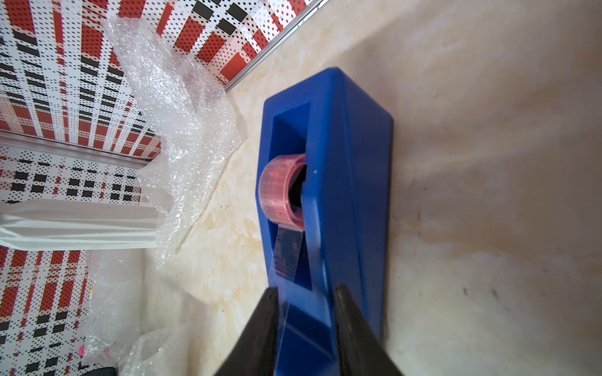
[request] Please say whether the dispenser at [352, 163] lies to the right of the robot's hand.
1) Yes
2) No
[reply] 1
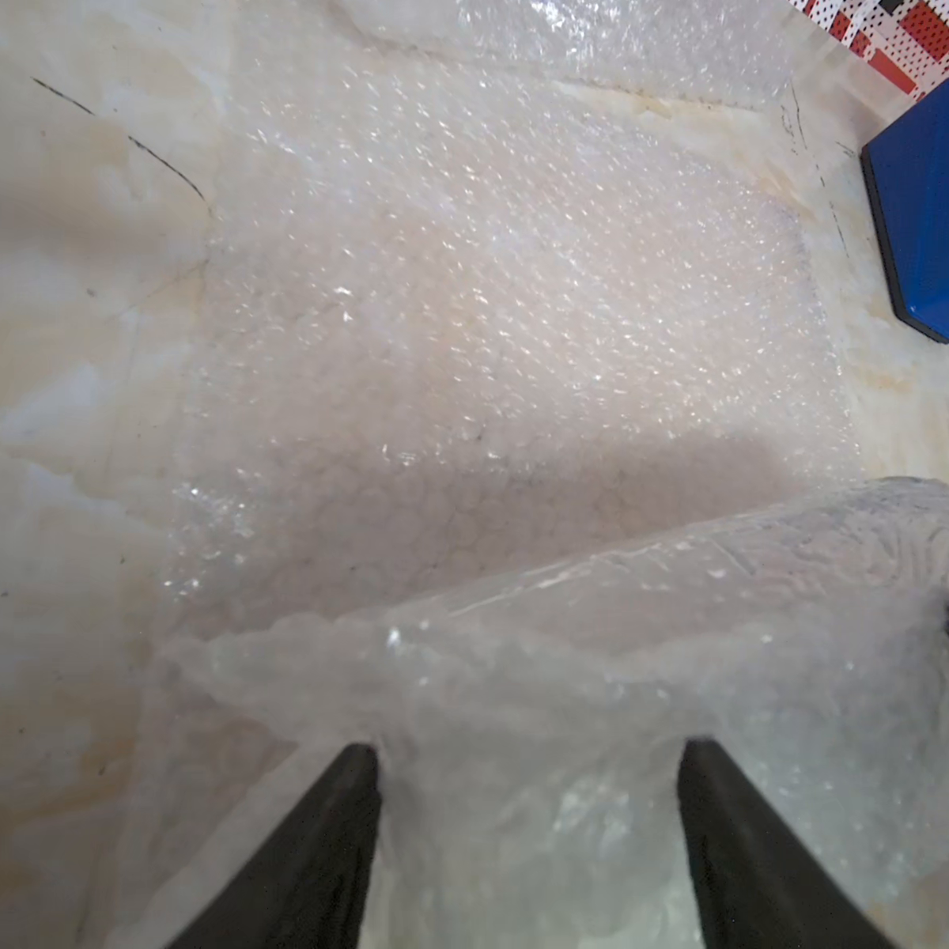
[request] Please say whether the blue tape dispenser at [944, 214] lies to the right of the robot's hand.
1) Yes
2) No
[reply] 1
